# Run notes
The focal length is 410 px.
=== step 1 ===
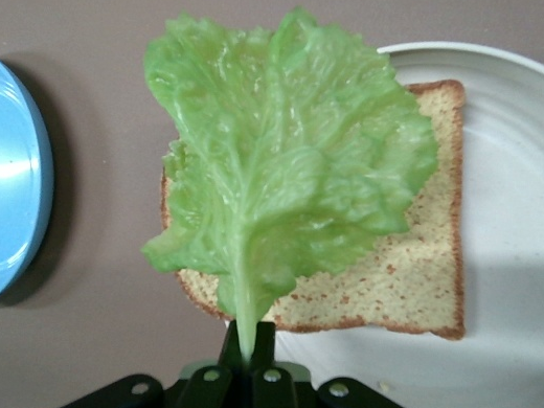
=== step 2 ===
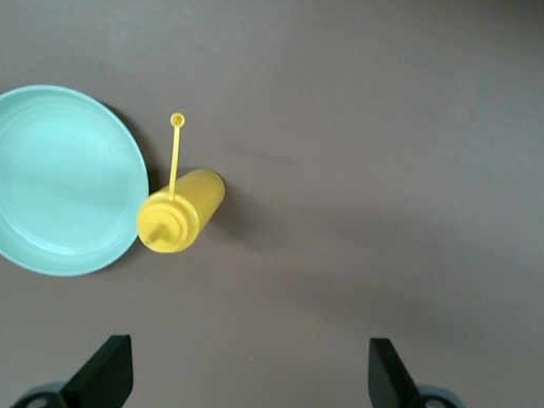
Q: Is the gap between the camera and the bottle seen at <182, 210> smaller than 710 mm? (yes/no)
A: Yes
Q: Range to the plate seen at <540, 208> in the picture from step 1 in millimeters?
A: 178 mm
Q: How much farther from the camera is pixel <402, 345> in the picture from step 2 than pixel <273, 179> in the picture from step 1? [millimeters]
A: 337 mm
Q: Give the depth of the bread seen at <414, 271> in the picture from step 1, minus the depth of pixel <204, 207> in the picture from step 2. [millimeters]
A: -163 mm
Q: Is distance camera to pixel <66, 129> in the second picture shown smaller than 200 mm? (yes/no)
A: No
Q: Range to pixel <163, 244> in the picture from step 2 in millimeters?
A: 296 mm
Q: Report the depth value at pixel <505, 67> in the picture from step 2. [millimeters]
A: 405 mm
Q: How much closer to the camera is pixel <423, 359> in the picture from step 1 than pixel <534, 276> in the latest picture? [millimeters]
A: 251 mm
